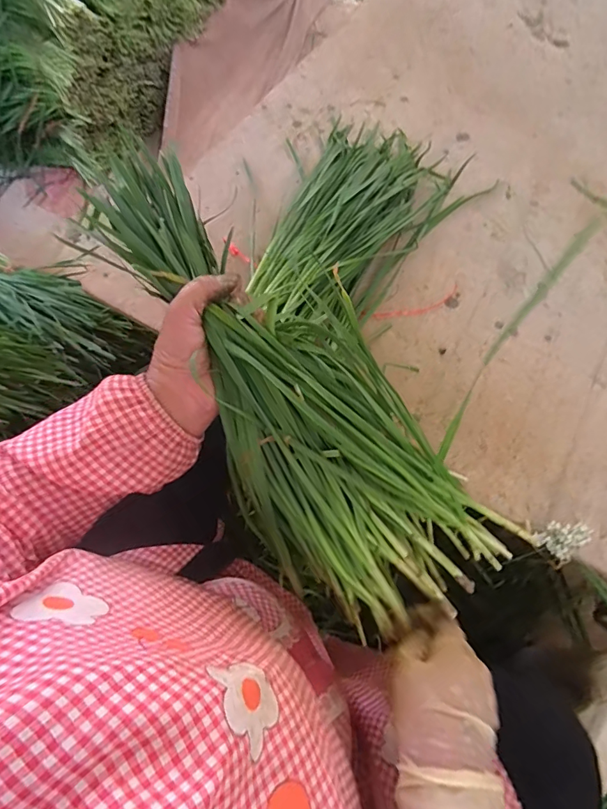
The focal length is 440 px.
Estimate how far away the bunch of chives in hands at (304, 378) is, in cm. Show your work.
Opposite edges: (123, 157), (435, 600)
Actual size ≈ 43.0 cm
Size in the image = √((435 - 123)² + (600 - 157)²) = 542 px
Depth = focal length × actual size / size in the image = 440 × 43.0 / 542 = 34.9 cm
